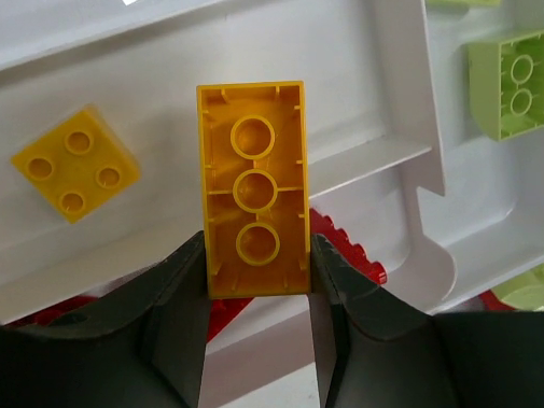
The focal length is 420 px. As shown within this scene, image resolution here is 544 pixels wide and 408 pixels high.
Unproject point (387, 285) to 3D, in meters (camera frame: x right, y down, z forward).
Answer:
(0.064, 0.046, 0.234)

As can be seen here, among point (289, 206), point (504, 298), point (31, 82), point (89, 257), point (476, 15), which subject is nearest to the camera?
point (289, 206)

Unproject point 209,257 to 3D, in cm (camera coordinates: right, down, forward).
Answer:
(-1.9, 1.6, 12.7)

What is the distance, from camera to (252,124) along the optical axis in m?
0.127

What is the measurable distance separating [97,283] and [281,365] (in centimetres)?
9.5

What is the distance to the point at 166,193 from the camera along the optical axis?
18.5 centimetres

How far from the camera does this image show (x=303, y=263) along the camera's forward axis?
0.130 metres

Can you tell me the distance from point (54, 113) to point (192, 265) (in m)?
0.095

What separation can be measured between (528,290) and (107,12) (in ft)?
0.789

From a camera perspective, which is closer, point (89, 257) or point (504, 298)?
point (89, 257)

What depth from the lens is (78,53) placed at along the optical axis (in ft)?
0.512

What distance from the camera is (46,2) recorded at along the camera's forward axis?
148mm

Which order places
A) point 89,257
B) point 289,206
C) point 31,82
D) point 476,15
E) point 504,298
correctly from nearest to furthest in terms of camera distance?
point 289,206, point 31,82, point 89,257, point 476,15, point 504,298

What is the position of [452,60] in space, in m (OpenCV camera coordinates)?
(0.090, -0.072, 0.205)

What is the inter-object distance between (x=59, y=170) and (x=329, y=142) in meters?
0.115

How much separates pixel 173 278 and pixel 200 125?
0.150ft

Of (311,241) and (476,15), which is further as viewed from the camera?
(476,15)

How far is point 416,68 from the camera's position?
0.169 meters

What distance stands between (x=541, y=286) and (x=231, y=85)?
20.4 centimetres

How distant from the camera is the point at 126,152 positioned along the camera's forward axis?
0.164 m

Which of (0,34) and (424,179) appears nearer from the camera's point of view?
(0,34)

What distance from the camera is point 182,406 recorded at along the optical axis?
0.323ft

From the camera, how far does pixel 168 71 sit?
16.8 cm
